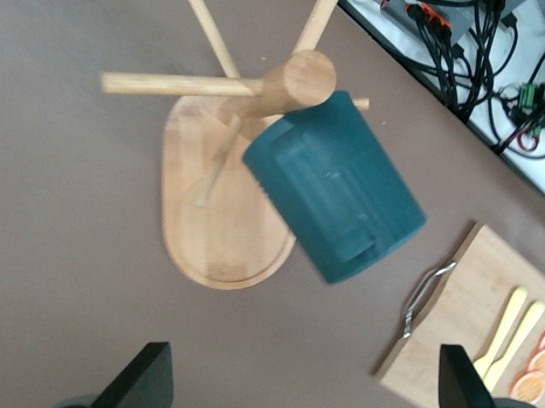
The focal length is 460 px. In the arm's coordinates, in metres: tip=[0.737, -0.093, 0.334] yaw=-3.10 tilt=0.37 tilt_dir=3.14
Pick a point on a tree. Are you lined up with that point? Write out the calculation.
Tree: pixel (208, 228)
Where the gripper would land: (210, 230)
Offset right in the image ≈ -0.002 m
Offset up in the image ≈ 0.002 m
Image right, in the arm's axes = (cos(yaw), sin(yaw)) = (cos(-3.10), sin(-3.10)) = (-0.999, -0.042)
Image up, in the arm's axes = (-sin(yaw), cos(yaw)) = (0.042, -0.999)
Move = offset right × image right + offset up × image up = -0.002 × (-0.999, -0.042) + 0.002 × (0.042, -0.999) = (0.002, -0.002) m
Target = tip + move = (0.737, -0.093) + (0.002, -0.002) = (0.739, -0.095) m
Distance to move = √(0.002² + (-0.002)²) = 0.003 m
Lined up (within 0.02 m)? 0.003 < 0.02, so yes
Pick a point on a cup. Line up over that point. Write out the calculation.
Cup: pixel (332, 187)
Where the gripper would land: (210, 230)
Offset right in the image ≈ 0.039 m
Offset up in the image ≈ 0.059 m
Image right, in the arm's axes = (cos(yaw), sin(yaw)) = (cos(-3.10), sin(-3.10)) = (-0.999, -0.042)
Image up, in the arm's axes = (-sin(yaw), cos(yaw)) = (0.042, -0.999)
Move = offset right × image right + offset up × image up = 0.039 × (-0.999, -0.042) + 0.059 × (0.042, -0.999) = (-0.036, -0.061) m
Target = tip + move = (0.737, -0.093) + (-0.036, -0.061) = (0.701, -0.154) m
Distance to move = √((-0.036)² + (-0.061)²) = 0.071 m
Lined up before the move (within 0.02 m)? 0.071 ≥ 0.02, so no
